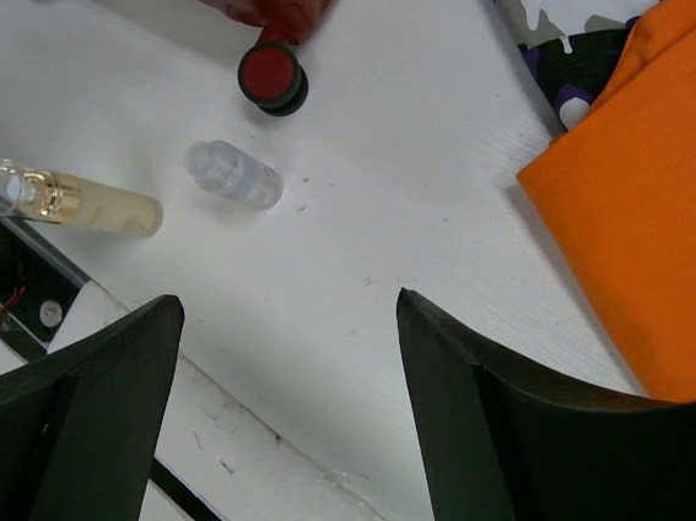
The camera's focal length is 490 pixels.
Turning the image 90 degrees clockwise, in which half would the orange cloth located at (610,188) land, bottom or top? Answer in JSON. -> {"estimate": "bottom"}
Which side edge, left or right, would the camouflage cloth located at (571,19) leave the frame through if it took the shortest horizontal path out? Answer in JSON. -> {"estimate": "right"}
